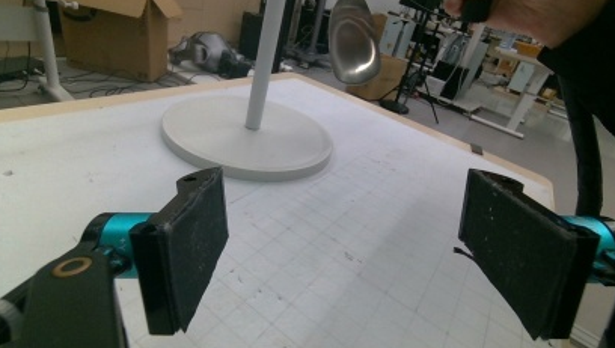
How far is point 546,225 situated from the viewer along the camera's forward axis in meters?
0.067

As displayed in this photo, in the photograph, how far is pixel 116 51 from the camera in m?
2.025

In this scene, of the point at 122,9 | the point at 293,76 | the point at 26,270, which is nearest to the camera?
the point at 26,270

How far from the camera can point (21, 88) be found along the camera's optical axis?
169.7cm

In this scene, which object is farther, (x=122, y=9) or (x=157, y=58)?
(x=157, y=58)

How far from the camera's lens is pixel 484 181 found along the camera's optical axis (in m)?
0.090

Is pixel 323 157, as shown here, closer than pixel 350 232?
No

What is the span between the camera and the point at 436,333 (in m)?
0.226

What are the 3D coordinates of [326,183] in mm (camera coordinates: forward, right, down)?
(362, 21, 10)

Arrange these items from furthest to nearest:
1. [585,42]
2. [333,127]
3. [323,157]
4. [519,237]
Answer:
1. [333,127]
2. [323,157]
3. [585,42]
4. [519,237]

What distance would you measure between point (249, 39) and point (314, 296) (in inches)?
122.85

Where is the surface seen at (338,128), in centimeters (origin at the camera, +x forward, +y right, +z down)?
(50.4, 4.8, -7.0)

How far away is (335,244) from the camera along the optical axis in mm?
280

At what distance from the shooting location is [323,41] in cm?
381.2

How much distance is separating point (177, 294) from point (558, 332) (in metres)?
0.078

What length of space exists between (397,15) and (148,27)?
8.428 ft

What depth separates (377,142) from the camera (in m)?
0.492

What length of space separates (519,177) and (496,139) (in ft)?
9.180

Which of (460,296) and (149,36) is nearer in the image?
(460,296)

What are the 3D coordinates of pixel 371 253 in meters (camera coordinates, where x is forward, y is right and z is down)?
(0.280, 0.055, 0.069)

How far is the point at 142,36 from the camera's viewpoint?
77.95 inches

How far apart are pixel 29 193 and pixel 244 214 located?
164 mm

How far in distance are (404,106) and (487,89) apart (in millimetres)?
1703
